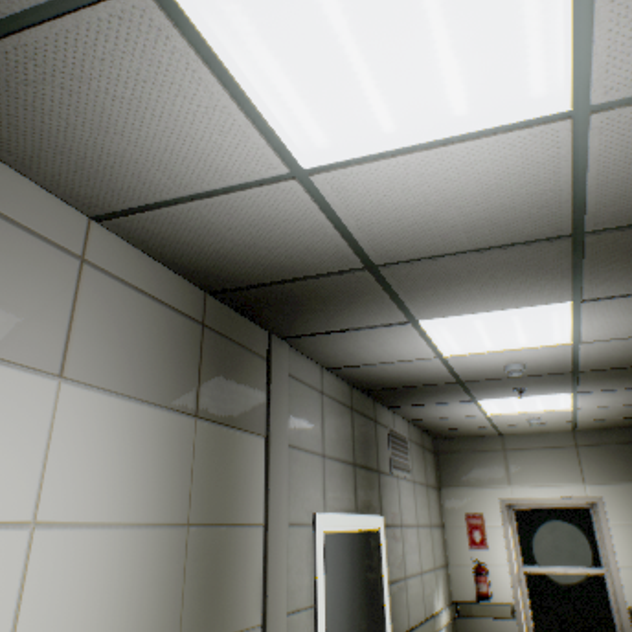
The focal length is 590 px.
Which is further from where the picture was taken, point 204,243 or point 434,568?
point 434,568

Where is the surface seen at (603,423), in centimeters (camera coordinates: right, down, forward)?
(383, 135, 832)

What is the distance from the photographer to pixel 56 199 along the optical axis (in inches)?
92.6

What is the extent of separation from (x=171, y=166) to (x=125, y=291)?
0.83m

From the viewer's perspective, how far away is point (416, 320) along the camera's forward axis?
13.1ft

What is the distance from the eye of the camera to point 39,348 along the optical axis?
7.33 feet

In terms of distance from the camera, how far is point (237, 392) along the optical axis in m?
3.69

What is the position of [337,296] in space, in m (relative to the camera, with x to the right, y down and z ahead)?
(0.12, -0.14, 3.50)

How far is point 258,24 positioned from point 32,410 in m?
1.58

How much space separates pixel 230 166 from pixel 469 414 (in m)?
6.02

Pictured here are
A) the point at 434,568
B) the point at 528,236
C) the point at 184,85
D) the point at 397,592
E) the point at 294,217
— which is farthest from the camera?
the point at 434,568

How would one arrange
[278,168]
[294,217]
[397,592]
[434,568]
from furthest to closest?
[434,568] → [397,592] → [294,217] → [278,168]

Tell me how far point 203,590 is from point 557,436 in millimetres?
7184

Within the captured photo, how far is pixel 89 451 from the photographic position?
8.04ft

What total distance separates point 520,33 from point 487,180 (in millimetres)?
794

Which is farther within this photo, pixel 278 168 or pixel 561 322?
pixel 561 322

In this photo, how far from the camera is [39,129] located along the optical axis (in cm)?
189

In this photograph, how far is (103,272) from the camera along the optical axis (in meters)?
2.60

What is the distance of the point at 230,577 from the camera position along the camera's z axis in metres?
3.40

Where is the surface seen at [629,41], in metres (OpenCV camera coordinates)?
(0.88, -0.78, 1.56)

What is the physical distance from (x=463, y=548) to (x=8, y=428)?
324 inches

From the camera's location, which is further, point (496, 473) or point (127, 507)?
point (496, 473)

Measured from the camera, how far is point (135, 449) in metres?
2.72
